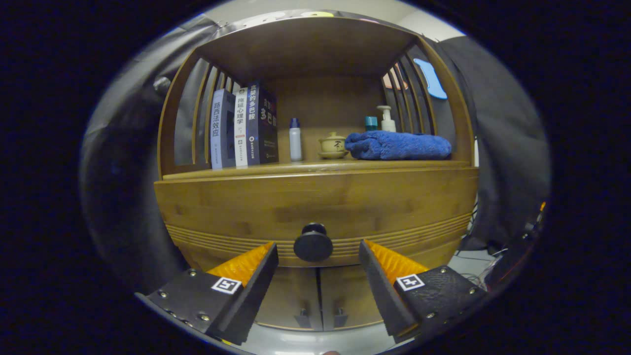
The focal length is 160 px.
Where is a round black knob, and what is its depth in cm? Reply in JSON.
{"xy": [312, 242], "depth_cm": 14.8}
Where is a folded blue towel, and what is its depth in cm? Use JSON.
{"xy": [399, 146], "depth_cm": 21.7}
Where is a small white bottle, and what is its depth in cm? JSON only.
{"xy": [295, 139], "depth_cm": 42.5}
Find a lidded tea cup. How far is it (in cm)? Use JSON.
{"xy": [332, 145], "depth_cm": 41.5}
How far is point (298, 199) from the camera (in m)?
0.178
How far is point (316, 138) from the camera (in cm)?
52.6
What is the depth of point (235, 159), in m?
0.373
